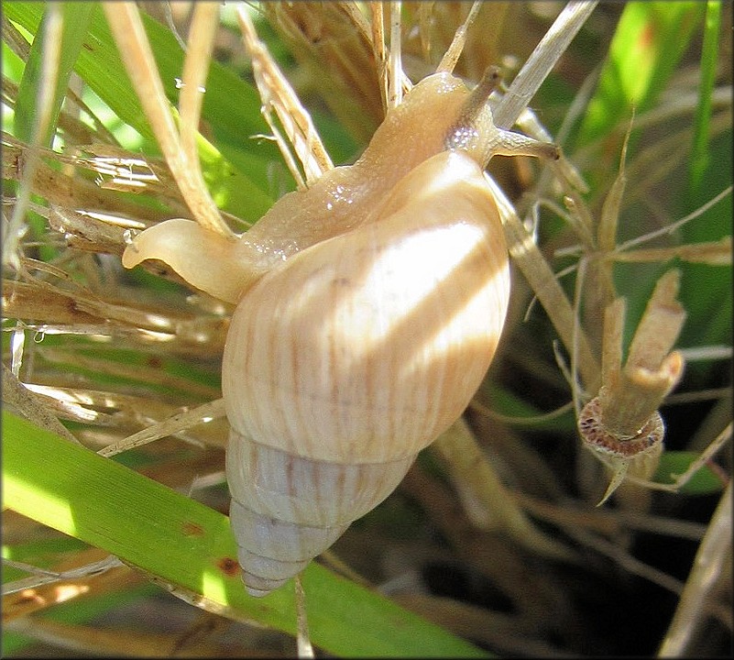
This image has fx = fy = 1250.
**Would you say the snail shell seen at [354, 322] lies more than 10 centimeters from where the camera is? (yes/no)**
No

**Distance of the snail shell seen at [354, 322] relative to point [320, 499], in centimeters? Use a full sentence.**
As the crow flies, point [320, 499] to the snail shell seen at [354, 322] is 1.1 centimeters.

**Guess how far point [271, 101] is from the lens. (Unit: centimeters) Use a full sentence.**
The z-distance from the camera to point [271, 101] is 7.6 centimeters.

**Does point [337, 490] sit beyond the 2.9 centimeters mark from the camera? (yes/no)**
Yes

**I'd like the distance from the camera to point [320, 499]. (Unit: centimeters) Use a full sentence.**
In camera coordinates, point [320, 499] has a depth of 7.0 centimeters.

